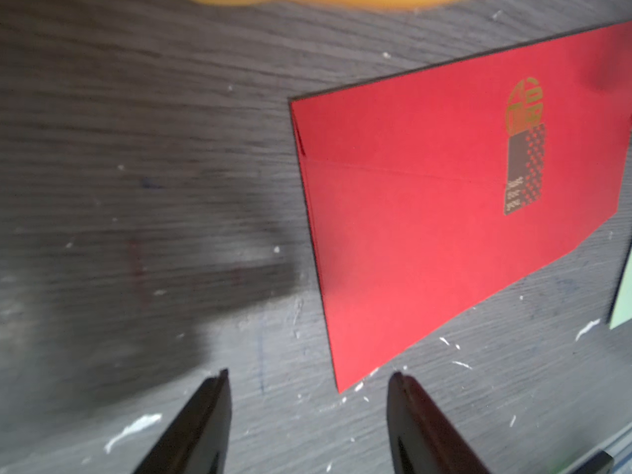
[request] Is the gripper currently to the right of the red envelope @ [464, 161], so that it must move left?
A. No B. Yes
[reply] A
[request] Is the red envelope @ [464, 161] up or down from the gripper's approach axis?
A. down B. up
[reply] B
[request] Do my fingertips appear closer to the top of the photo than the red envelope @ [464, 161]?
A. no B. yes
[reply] A
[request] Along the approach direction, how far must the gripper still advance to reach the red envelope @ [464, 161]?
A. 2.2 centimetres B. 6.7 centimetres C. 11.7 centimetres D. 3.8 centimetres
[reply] B
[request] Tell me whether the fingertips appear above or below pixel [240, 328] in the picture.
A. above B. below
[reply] B
